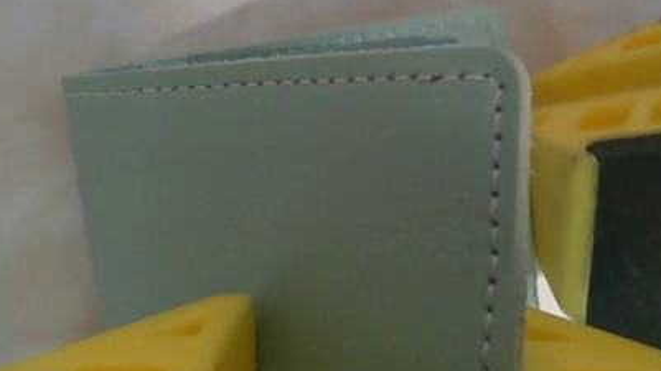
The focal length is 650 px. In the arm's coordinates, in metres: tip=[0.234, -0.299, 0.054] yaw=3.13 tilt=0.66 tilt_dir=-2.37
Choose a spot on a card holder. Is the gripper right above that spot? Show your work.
Card holder: at (305, 185)
Spot straight below the gripper: (364, 328)
Gap right in the picture ~ -0.012 m
Gap up in the picture ~ 0.023 m
Picture right, in the arm's axes = (cos(yaw), sin(yaw)) = (cos(3.13), sin(3.13)) = (-1.000, 0.012)
Picture up, in the arm's axes = (-sin(yaw), cos(yaw)) = (-0.012, -1.000)
Move = gap right * picture right + gap up * picture up = -0.012 * (-1.000, 0.012) + 0.023 * (-0.012, -1.000) = (0.012, -0.023) m
New position = tip + move = (0.234, -0.299) + (0.012, -0.023) = (0.246, -0.322) m
Distance to move = sqrt(0.012**2 + (-0.023)**2) = 0.026 m
Lined up (within 0.02 m)? 0.026 >= 0.02, so no
